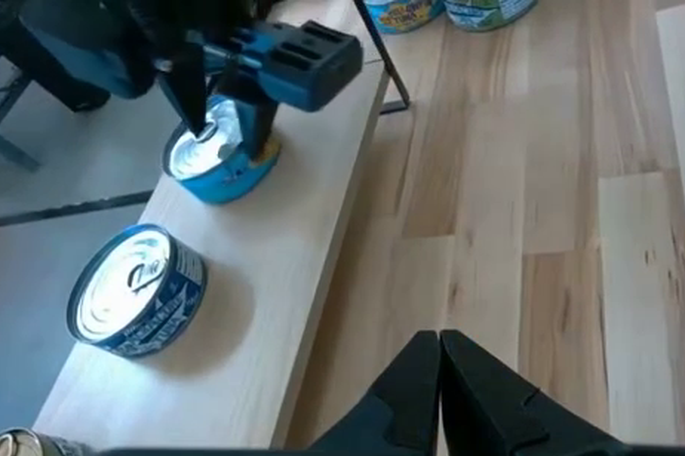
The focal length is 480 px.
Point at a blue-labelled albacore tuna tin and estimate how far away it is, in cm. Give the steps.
Location: (137, 295)
Edges: (99, 347), (176, 240)
Size in pixels = sqrt((176 - 99)^2 + (347 - 240)^2) = 132 px
Actual size: about 7.9 cm
Distance from the camera = focal length * actual size / size in pixels = 480 * 7.9 / 132 = 28.7 cm
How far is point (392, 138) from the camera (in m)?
0.385
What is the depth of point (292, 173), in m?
0.342
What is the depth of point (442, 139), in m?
0.362
